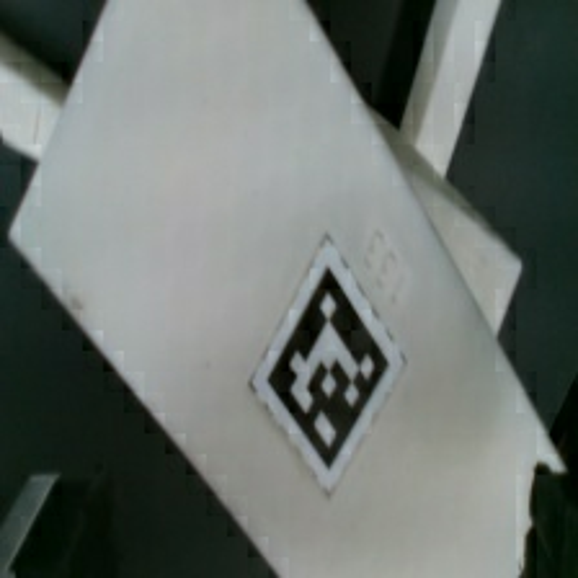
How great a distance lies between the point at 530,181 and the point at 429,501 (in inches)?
8.26

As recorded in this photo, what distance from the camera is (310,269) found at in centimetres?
8.7

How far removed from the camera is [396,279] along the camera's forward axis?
8.9cm

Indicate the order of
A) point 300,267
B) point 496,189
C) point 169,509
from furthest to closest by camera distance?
point 169,509 → point 496,189 → point 300,267

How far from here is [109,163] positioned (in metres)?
0.08

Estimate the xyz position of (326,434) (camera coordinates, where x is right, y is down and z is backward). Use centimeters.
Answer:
(0.8, 2.0, -9.5)

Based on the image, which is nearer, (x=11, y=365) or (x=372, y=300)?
(x=372, y=300)

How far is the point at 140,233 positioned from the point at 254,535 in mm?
48

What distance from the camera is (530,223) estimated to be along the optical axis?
0.27 metres

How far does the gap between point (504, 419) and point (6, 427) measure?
302mm

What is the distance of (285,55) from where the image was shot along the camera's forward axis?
79 millimetres

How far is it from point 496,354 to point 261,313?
5.4 centimetres

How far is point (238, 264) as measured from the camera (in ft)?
0.28

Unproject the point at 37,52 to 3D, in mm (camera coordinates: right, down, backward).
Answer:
(-143, -73, -229)

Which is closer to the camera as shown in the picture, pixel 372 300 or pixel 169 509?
pixel 372 300

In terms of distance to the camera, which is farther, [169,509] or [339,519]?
[169,509]

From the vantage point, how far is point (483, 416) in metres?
0.10

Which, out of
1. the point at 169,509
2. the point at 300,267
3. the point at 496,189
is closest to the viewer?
the point at 300,267

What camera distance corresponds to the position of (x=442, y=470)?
99mm

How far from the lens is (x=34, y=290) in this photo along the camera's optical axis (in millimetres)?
256

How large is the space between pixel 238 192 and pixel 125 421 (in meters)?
0.23

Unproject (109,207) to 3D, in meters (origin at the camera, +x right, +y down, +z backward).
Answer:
(-0.037, -0.009, -0.082)

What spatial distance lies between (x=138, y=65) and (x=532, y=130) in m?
0.25
